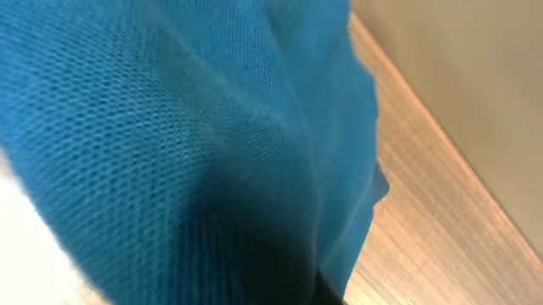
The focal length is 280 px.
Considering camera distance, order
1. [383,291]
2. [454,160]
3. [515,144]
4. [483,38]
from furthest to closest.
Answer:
[454,160] → [383,291] → [515,144] → [483,38]

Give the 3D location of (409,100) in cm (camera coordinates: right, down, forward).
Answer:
(20.4, -7.8, 40.7)

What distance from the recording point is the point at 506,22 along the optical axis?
0.256 m

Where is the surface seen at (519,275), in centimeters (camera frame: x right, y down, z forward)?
(38.9, 19.3, 42.8)

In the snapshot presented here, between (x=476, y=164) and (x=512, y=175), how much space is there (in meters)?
0.046

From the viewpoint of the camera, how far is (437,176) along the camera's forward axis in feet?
1.341

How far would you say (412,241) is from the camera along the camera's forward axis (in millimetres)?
395

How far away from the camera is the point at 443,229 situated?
0.406 metres

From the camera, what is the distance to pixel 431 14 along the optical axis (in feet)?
1.005

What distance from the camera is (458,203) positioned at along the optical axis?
41.3 cm

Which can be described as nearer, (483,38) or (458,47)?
(483,38)

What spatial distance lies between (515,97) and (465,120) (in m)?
0.076

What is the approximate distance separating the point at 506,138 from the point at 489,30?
0.147 m

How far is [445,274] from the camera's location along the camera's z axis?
40.3 centimetres

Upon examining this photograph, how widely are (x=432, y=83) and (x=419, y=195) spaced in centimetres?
16.0

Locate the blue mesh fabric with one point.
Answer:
(170, 127)

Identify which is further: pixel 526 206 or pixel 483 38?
pixel 526 206

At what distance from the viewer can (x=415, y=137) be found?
0.405m
